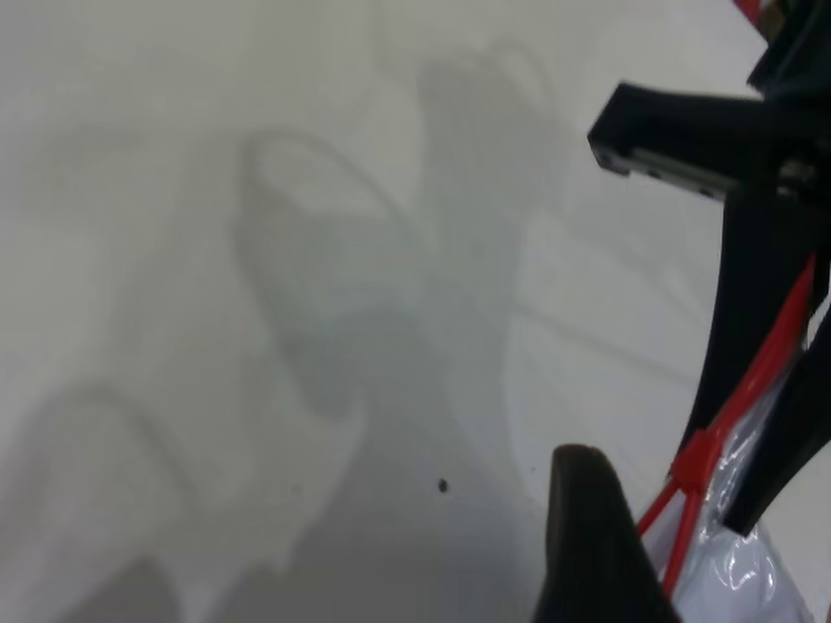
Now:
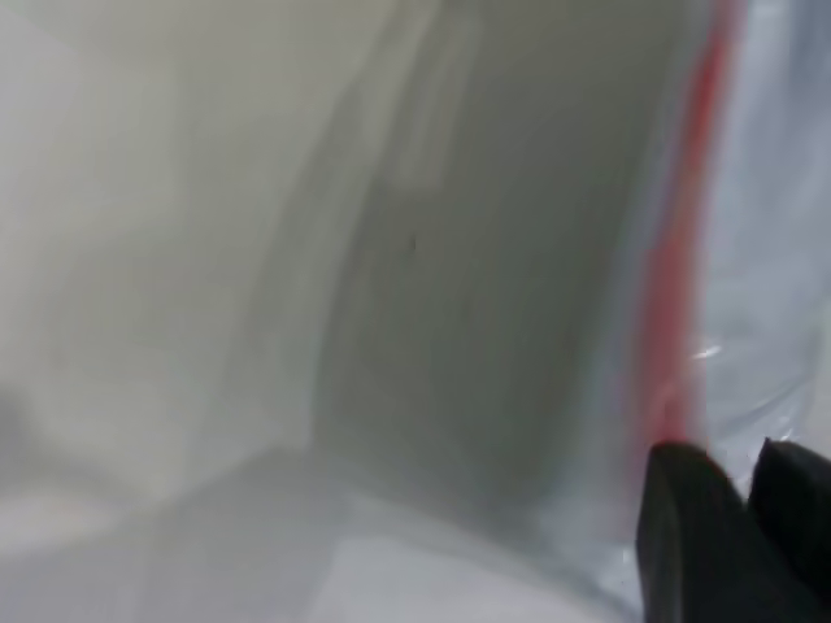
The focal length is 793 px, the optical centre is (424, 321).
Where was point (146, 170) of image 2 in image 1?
out of view
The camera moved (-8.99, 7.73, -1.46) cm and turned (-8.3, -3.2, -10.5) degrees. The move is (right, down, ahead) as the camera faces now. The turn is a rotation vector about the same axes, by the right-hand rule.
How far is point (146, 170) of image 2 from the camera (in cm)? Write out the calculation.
Match in image 1: out of view, so can't triangulate
Depth by eye ≈ 16.9 cm
